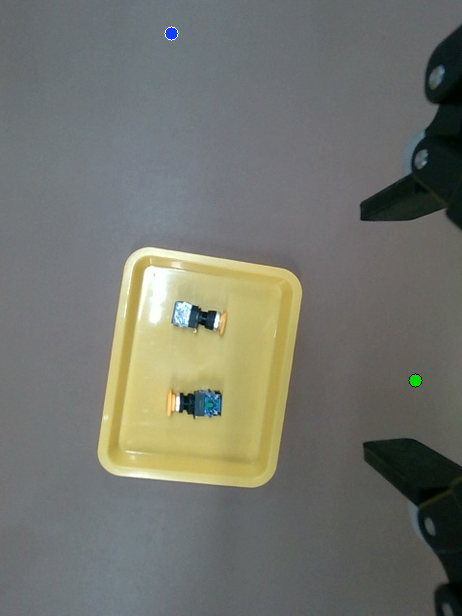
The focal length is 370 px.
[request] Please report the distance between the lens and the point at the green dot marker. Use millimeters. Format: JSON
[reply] {"result_mm": 609}
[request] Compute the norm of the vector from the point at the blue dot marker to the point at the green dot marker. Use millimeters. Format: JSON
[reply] {"result_mm": 662}
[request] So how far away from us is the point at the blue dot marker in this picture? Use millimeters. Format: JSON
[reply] {"result_mm": 552}
